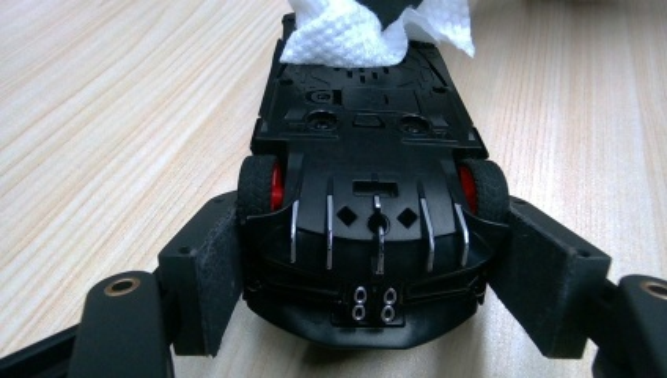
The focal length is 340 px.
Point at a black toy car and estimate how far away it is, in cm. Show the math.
Location: (373, 202)
Endpoints: (243, 166), (503, 220)
Apparent span = sqrt((503 - 243)**2 + (220 - 166)**2) = 266 px
Actual span ~ 6.1 cm
Depth = focal length * actual span / apparent span = 340 * 6.1 / 266 = 7.8 cm
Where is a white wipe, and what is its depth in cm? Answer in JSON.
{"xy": [339, 38], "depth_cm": 10.8}
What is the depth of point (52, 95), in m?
0.179
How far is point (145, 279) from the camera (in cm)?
6.0
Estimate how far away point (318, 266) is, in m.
0.071
